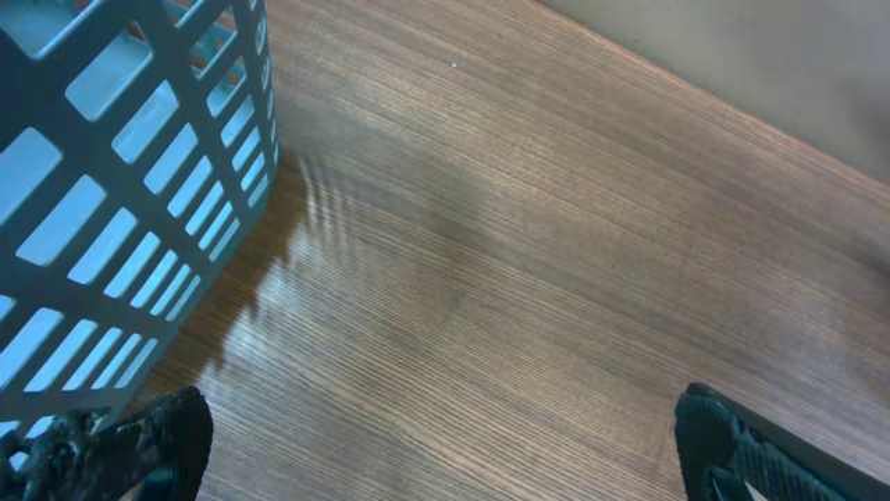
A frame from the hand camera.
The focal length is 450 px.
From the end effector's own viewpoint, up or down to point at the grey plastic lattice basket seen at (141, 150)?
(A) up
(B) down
(A)
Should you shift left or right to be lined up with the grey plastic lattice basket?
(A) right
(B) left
(B)
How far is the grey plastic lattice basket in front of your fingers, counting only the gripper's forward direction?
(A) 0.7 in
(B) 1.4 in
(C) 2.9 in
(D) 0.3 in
(C)
